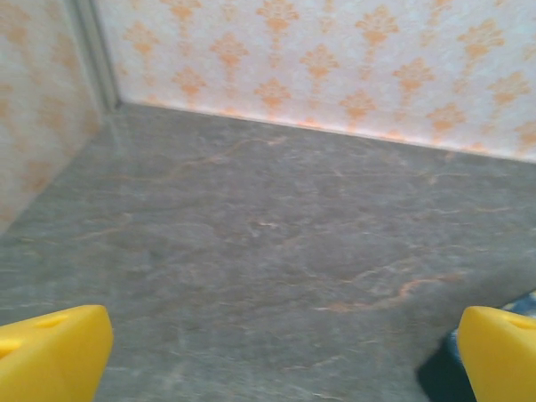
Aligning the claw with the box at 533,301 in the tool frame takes 21 centimeters to the right and 13 centimeters down.
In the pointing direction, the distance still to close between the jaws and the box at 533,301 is 15 centimeters.
